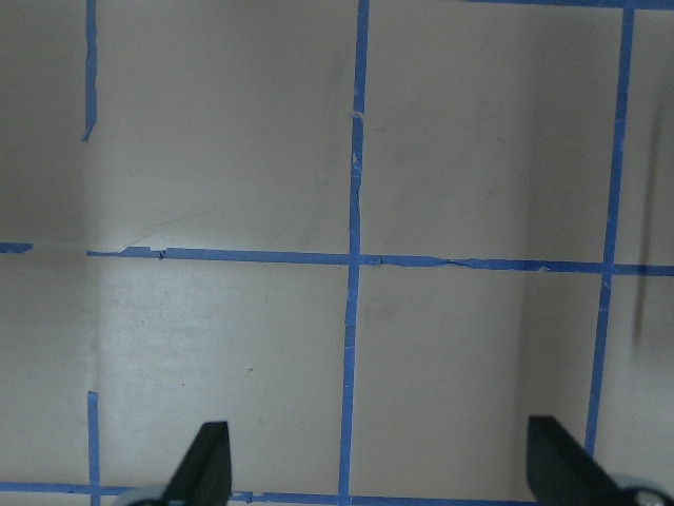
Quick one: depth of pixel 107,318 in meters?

0.466m

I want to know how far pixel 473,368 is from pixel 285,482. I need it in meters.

0.215m

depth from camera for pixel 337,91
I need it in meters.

0.442m

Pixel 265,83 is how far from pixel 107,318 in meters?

0.266m

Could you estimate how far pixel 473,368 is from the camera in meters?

0.469m

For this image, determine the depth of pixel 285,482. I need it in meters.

0.483m

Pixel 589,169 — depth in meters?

0.449m

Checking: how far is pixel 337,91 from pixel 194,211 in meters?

0.171m

